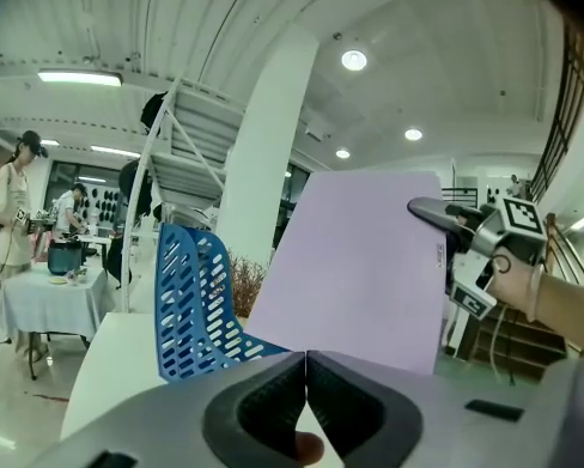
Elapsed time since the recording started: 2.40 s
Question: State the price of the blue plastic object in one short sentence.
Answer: I can't tell its price from the photo.

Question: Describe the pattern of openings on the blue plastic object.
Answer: Rows of slanted, elongated holes

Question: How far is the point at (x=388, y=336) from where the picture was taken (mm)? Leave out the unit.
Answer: 165

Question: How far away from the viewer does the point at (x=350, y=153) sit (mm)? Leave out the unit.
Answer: 7162

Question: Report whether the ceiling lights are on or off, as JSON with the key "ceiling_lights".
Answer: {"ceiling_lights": "on"}

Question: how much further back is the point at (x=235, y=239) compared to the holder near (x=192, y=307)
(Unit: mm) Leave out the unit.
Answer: 576

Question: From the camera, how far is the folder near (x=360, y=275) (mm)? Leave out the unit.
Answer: 217

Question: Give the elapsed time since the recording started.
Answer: 2.40 s

